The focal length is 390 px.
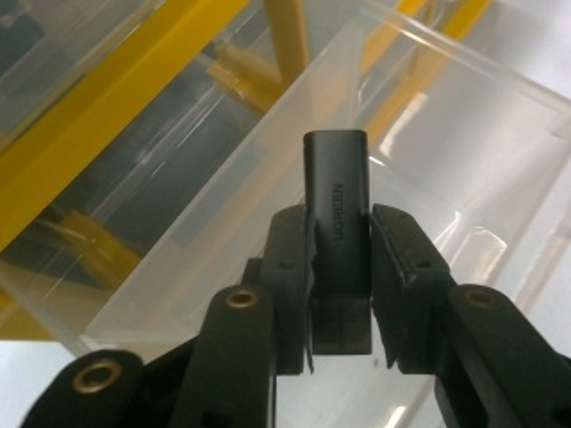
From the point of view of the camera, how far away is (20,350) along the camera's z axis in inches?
11.41

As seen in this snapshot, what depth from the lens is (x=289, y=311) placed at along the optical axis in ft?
0.24

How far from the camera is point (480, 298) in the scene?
69mm

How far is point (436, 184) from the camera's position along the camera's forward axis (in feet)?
0.97

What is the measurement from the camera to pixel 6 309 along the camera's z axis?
0.09 meters

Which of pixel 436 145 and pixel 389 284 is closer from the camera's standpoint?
pixel 389 284

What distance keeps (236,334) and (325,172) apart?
48 mm

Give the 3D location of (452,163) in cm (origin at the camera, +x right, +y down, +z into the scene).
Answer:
(13.2, -4.0, 29.9)

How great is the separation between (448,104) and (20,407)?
0.40m

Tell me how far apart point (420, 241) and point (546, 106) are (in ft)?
0.18

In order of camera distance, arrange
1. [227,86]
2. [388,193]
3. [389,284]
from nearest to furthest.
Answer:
[389,284], [227,86], [388,193]

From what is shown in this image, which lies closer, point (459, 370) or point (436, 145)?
point (459, 370)

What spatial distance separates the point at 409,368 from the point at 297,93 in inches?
2.85

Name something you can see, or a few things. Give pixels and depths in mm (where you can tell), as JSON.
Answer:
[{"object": "small black adapter", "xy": [336, 209], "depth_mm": 95}, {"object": "clear drawer", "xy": [468, 179]}]

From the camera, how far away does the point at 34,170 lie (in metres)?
0.09

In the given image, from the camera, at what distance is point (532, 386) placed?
0.161 ft

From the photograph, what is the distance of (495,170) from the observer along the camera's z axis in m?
0.29

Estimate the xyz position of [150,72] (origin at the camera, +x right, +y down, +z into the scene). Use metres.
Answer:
(-0.033, -0.034, 0.095)
